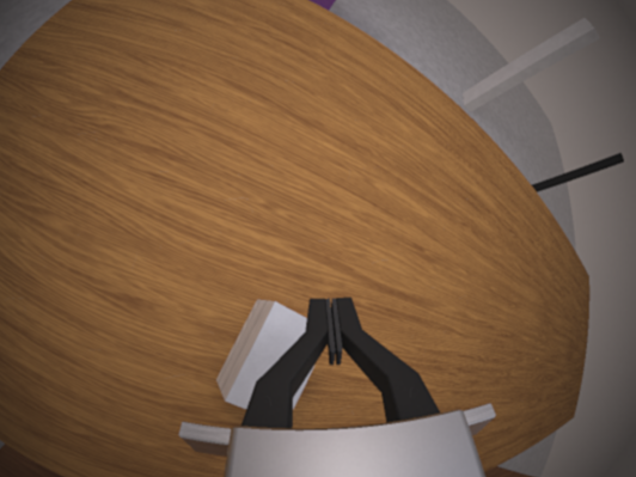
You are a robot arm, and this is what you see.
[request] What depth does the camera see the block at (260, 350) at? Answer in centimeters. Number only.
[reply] 17.1
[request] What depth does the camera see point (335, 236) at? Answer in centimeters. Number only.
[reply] 26.8
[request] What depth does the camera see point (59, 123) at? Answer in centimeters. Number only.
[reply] 16.0
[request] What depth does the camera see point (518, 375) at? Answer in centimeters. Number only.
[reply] 40.7
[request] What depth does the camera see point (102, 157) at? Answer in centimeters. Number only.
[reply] 18.0
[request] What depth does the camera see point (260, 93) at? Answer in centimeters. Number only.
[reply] 25.9
